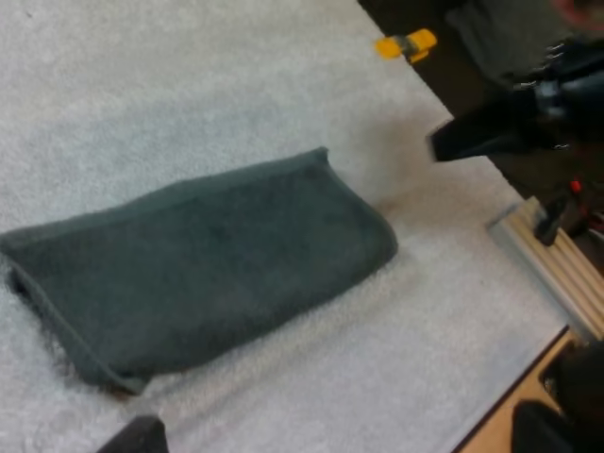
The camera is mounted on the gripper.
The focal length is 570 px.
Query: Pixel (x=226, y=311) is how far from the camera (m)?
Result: 0.379 m
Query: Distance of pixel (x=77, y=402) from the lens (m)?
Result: 0.321 m
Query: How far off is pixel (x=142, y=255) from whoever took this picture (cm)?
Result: 36.8 cm
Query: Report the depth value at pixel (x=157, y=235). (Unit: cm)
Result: 37.9 cm
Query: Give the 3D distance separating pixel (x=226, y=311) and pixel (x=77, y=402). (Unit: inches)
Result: 4.0 in
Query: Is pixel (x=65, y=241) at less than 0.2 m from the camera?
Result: Nope
